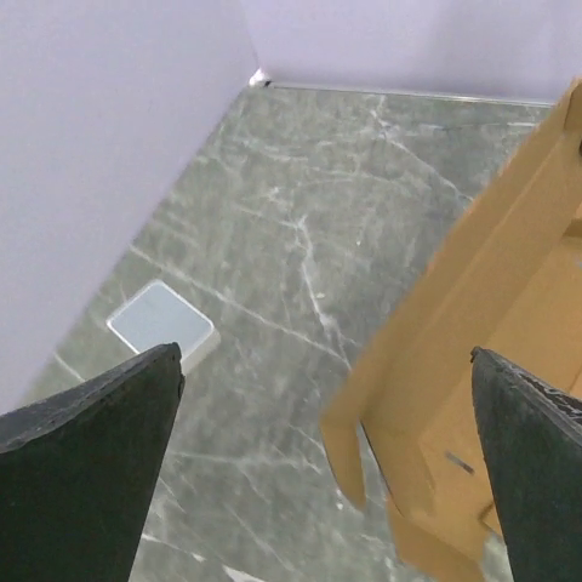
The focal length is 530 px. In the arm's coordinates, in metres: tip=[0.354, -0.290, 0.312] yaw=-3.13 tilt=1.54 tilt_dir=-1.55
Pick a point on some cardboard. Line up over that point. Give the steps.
Cardboard: pixel (488, 296)
Going straight down, the gripper lands at: (405, 563)
Offset right in the image ≈ 0.066 m
Offset up in the image ≈ 0.103 m
Image right, in the arm's axes = (cos(yaw), sin(yaw)) = (cos(-3.13), sin(-3.13)) = (-1.000, -0.012)
Image up, in the arm's axes = (-sin(yaw), cos(yaw)) = (0.012, -1.000)
Move = offset right × image right + offset up × image up = 0.066 × (-1.000, -0.012) + 0.103 × (0.012, -1.000) = (-0.065, -0.104) m
Goal = tip + move = (0.354, -0.290) + (-0.065, -0.104) = (0.289, -0.394) m
Distance to move = √((-0.065)² + (-0.104)²) = 0.123 m
Lined up already (within 0.02 m)? 0.123 ≥ 0.02, so no
